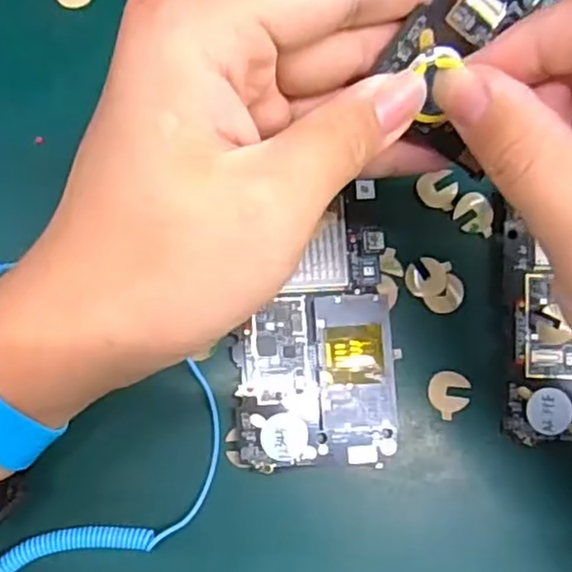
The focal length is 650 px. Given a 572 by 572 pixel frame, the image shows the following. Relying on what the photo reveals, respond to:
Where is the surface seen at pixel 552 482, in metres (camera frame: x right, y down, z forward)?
(0.113, 0.084, 0.282)

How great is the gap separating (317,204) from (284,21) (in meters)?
0.04

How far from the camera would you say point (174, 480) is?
0.861 ft

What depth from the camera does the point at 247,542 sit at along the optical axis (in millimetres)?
260

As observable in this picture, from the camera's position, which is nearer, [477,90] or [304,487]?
[477,90]

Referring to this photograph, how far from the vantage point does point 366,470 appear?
271 mm

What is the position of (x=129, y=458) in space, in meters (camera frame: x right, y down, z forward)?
(-0.065, 0.072, 0.262)

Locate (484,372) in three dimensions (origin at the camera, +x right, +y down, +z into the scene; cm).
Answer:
(8.4, 3.8, 28.6)

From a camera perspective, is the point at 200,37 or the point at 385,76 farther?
the point at 385,76

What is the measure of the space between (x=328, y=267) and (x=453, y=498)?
112 mm

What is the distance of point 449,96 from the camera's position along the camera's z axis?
0.20 meters

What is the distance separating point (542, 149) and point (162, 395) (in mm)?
165

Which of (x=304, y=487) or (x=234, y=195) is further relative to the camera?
(x=304, y=487)

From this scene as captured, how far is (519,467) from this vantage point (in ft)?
0.92

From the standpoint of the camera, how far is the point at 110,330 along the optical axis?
17.0cm

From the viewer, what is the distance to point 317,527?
0.869 ft

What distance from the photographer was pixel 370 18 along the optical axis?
18.9 cm

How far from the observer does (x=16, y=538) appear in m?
0.25

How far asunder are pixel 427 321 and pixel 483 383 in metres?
0.04

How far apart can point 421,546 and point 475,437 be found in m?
0.05

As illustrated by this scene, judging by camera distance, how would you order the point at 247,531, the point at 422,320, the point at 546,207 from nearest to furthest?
the point at 546,207, the point at 247,531, the point at 422,320

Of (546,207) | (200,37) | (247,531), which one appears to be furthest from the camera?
(247,531)

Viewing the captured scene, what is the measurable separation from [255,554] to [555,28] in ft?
0.68
